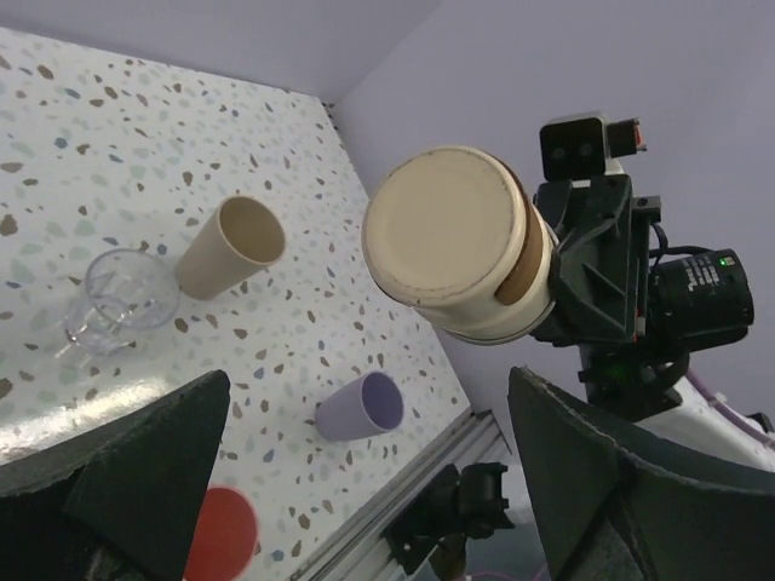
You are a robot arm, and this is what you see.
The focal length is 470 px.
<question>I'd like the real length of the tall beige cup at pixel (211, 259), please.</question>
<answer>around 13.8 cm</answer>
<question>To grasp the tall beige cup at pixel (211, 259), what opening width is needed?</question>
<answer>around 7.3 cm</answer>
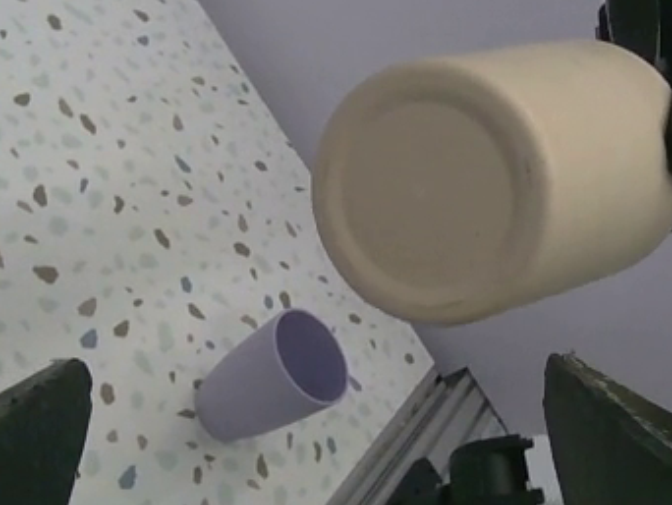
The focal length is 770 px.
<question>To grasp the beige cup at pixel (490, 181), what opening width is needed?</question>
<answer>around 5.5 cm</answer>
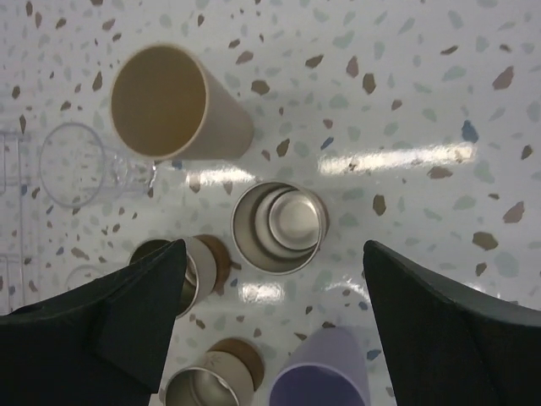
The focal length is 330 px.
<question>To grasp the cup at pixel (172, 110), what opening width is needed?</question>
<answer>around 10.1 cm</answer>
